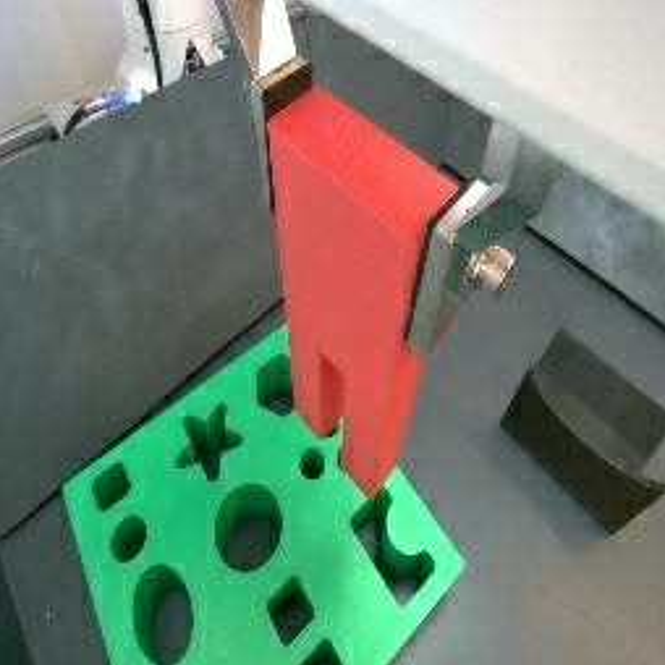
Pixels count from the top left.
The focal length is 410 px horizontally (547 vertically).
I need to know which is nearer the camera, pixel <174, 637> or pixel <480, 312>.
pixel <174, 637>
what depth is the green board at <153, 522> at
[centimetres]
31.8 cm
Tell me the distance between the camera and pixel <234, 564>. [centimetres]
35.1 cm
